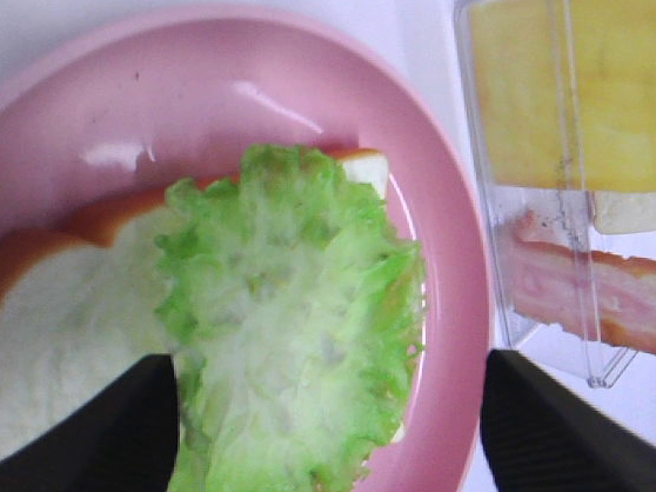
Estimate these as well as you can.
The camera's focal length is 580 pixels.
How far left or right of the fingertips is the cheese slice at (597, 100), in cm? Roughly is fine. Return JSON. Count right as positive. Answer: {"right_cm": 10}
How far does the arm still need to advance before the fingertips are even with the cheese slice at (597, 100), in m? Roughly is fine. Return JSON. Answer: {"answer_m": 0.12}
